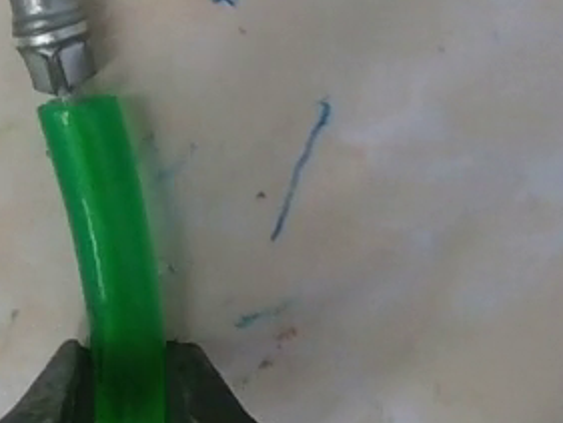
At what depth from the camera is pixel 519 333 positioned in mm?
155

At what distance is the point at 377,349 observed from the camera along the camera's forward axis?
0.15 metres

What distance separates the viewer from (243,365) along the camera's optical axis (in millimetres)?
151

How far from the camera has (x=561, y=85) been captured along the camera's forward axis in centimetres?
14.0

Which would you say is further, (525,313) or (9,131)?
(525,313)

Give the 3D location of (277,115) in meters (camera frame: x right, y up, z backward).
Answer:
(-0.001, 0.015, -0.137)

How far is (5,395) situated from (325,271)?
0.199 ft

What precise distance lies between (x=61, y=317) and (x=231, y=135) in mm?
43

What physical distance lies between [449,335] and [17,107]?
0.08 m

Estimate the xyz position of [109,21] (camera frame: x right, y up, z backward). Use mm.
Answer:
(-26, 28, -128)

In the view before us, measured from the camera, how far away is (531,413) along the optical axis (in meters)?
0.16

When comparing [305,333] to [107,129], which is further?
[305,333]

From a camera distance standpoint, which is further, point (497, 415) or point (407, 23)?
point (497, 415)

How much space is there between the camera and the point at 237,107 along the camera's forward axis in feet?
0.44

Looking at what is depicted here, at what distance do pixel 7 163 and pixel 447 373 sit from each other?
3.30 inches

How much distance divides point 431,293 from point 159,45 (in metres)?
0.06

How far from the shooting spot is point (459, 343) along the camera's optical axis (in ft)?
0.51

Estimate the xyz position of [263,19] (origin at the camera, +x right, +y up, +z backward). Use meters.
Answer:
(-0.003, 0.029, -0.131)

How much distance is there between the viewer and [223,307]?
0.15 m

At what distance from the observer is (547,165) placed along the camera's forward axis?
144 mm

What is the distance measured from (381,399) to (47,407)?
0.233 ft
